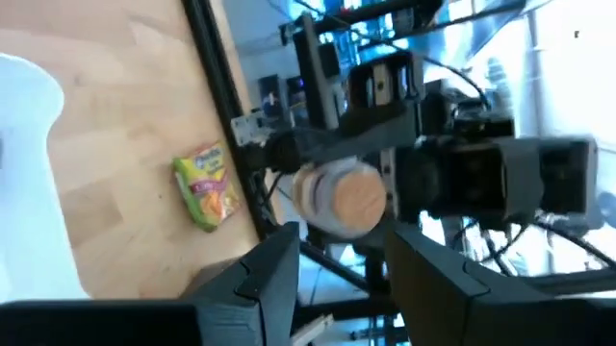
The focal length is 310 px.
(1) To grab the yellow packet, do I steer left or right?
1) right
2) left
Solution: 2)
(2) Find the depth of the yellow packet.
1) 59.4 cm
2) 42.2 cm
3) 83.5 cm
4) 117.4 cm
Solution: 2)
